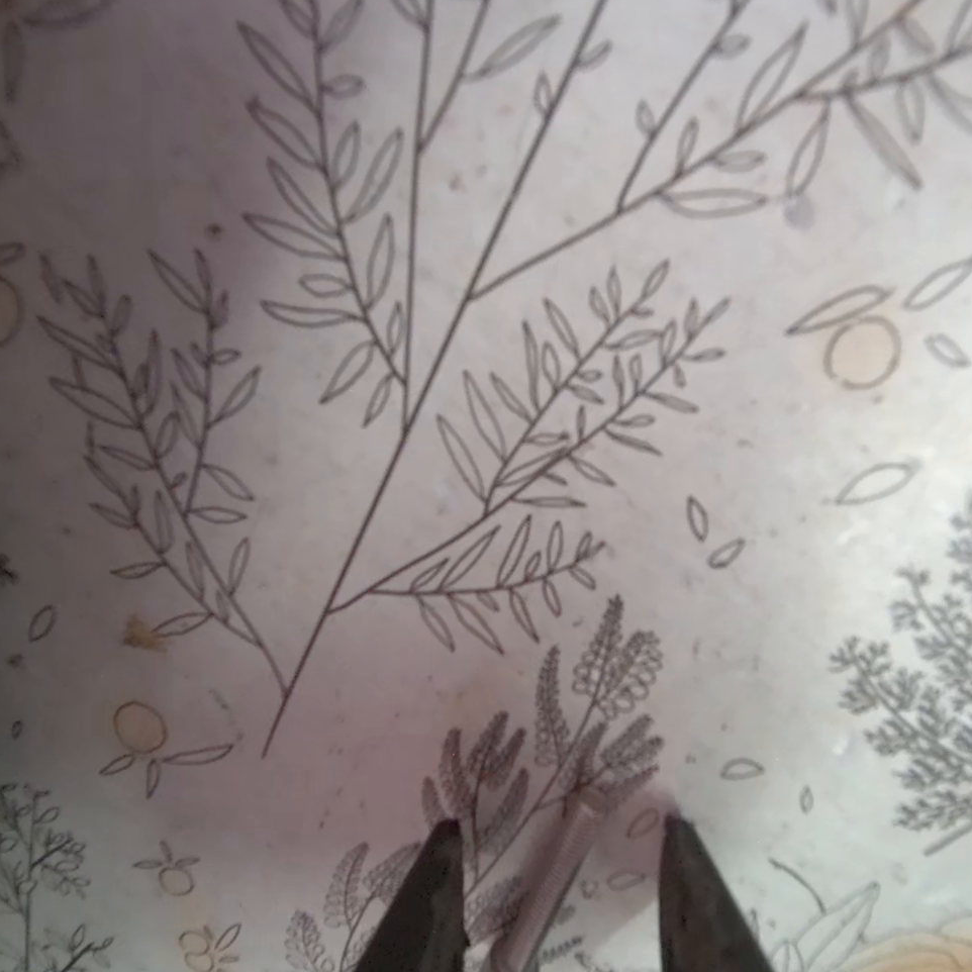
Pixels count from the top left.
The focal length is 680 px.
What's the distance to the silver screw from the camera position?

0.098 m.

What's the left-right and up-down distance between where the gripper is pointing and the silver screw?

Left: 0.009 m, down: 0.017 m.

